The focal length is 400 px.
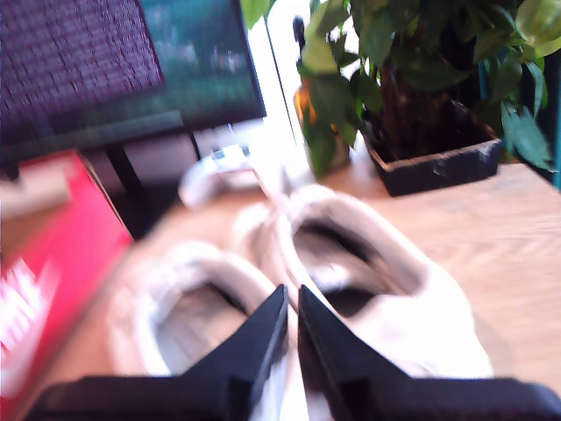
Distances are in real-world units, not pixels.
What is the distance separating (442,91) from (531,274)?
0.25 metres

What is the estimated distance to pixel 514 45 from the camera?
1.167ft

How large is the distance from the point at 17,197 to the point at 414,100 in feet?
1.57

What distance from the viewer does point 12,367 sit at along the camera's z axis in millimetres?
322

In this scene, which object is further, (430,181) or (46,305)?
(430,181)

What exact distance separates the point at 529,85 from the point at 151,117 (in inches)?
16.11

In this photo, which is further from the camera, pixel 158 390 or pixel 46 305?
pixel 46 305

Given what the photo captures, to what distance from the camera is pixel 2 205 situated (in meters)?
0.48

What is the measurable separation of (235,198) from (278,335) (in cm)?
45.9

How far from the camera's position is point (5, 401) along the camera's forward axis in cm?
31.0

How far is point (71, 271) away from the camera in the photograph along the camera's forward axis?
0.40m

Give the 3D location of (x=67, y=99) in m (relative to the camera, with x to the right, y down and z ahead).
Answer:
(-0.255, -0.130, 0.470)

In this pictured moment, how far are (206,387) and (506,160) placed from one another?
1.561ft

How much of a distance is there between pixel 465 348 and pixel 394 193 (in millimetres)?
271

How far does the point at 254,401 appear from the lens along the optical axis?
7.5cm

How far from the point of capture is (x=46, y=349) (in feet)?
1.18

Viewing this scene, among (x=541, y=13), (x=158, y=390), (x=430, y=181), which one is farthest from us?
(x=430, y=181)

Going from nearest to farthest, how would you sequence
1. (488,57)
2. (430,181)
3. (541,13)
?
(541,13)
(488,57)
(430,181)

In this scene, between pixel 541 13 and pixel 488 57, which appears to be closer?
pixel 541 13

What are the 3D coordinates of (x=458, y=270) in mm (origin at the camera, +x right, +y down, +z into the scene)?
(139, 49, 323)

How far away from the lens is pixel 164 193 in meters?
0.61

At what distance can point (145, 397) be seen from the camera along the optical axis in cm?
5.4

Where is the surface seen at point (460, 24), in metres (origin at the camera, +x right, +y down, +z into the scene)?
(0.190, -0.203, 0.436)
